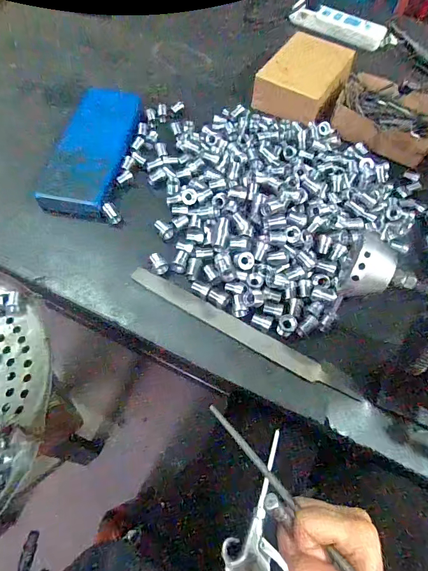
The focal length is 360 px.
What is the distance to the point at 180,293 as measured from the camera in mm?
447

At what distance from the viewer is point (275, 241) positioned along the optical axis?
1.473ft

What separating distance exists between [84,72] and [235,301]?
59.4cm

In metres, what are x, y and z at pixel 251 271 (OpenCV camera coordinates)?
(0.047, -0.018, 0.448)

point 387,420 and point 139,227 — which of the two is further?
point 139,227

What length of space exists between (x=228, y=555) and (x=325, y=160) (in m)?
0.527

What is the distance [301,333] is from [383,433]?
135 mm

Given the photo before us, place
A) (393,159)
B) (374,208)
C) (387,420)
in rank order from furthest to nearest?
(393,159), (374,208), (387,420)

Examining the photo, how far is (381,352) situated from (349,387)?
0.053 metres

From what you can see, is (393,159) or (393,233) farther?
(393,159)

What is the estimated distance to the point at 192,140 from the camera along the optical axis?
555 millimetres

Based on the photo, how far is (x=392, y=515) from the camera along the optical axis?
1.211 feet

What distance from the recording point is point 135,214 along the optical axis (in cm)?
49.9

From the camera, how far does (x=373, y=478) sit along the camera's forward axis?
38.0 cm

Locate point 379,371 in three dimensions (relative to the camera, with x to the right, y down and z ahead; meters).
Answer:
(0.185, 0.096, 0.403)

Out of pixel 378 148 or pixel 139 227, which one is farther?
pixel 378 148

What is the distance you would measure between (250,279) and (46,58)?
2.063 ft

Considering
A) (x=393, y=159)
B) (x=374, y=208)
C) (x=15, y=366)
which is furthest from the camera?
(x=393, y=159)

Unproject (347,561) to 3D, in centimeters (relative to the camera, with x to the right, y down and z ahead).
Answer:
(8.8, 18.2, 23.7)

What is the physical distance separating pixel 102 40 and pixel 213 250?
54.6 centimetres

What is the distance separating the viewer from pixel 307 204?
1.612ft

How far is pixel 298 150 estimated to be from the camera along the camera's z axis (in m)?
0.558

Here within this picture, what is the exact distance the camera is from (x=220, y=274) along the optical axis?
1.462ft
